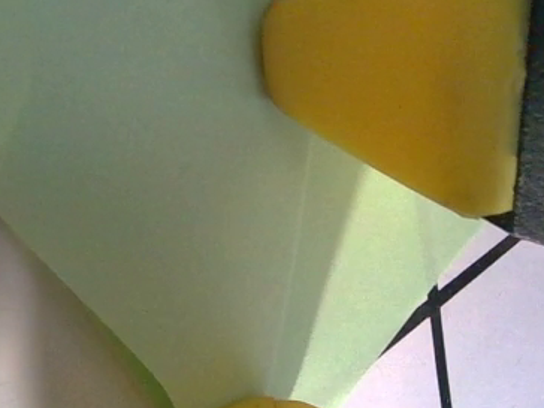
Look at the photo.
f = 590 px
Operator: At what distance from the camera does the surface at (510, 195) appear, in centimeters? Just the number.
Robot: 6.7
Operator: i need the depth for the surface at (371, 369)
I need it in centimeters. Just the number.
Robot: 11.4
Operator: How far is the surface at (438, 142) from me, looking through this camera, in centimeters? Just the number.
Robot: 6.8
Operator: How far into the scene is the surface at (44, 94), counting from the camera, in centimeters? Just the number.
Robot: 6.7
